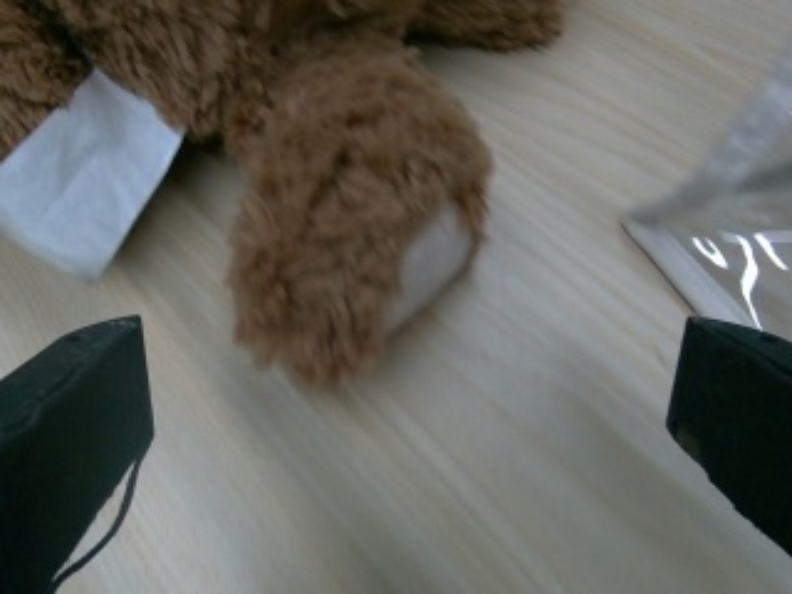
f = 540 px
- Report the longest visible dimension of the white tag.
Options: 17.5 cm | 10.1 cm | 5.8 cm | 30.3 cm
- 5.8 cm
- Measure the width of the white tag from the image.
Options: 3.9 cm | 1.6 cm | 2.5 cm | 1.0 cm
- 3.9 cm
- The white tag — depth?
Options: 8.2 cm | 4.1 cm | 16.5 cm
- 16.5 cm
